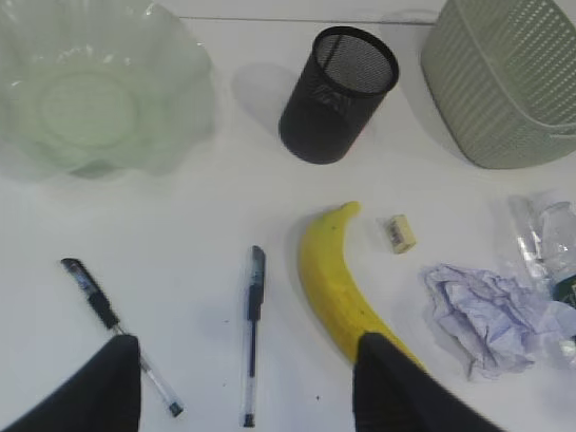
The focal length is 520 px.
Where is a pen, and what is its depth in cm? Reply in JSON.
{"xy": [255, 294], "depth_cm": 43.9}
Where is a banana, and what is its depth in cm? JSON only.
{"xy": [340, 304], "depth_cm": 42.0}
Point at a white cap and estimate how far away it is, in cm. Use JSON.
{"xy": [544, 201], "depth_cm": 58.5}
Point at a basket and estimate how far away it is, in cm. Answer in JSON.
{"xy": [499, 55], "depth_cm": 66.4}
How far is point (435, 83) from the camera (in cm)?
61.5
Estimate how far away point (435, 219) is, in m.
0.54
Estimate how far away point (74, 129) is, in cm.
48.1
